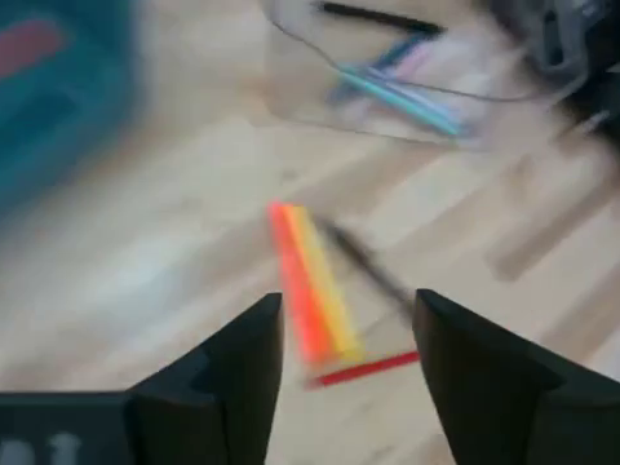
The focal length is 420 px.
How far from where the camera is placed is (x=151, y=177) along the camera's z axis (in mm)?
352

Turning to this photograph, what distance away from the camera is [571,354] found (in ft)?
1.186

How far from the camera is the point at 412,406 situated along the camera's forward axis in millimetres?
325

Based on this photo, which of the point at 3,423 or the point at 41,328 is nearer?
the point at 3,423

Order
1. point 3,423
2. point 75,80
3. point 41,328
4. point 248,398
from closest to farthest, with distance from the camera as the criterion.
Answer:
point 3,423 → point 248,398 → point 41,328 → point 75,80

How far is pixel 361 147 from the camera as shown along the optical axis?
0.396 metres

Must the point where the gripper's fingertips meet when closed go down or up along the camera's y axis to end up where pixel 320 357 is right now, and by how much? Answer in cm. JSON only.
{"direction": "down", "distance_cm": 7.7}

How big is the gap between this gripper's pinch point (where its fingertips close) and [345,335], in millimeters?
234

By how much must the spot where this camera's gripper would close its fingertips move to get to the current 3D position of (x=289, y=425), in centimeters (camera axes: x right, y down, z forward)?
(-2.4, 12.2, 19.6)

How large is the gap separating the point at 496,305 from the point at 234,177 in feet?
0.836

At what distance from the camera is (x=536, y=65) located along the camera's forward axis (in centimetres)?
47.1

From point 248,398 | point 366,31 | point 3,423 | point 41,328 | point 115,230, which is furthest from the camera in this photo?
point 366,31

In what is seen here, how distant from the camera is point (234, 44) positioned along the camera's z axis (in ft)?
1.351

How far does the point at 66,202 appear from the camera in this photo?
0.333 metres

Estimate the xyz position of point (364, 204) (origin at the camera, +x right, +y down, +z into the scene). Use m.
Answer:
(0.049, -0.025, 0.377)

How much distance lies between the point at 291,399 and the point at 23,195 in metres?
0.264

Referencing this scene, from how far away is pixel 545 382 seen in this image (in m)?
0.060

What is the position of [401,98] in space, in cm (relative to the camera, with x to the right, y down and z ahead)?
(8.9, -13.1, 41.1)

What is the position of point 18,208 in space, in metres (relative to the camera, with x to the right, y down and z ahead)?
(-0.229, -0.019, 0.324)

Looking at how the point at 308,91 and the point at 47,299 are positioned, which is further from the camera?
the point at 308,91

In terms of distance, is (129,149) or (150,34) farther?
(150,34)

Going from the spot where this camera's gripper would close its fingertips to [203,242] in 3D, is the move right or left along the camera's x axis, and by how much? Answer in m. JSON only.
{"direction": "left", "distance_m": 0.096}

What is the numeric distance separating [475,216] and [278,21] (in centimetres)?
27.9

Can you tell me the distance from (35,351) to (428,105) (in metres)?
0.400

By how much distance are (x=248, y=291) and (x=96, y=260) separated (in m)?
0.120

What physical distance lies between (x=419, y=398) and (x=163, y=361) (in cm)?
19.9

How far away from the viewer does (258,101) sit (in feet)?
1.295
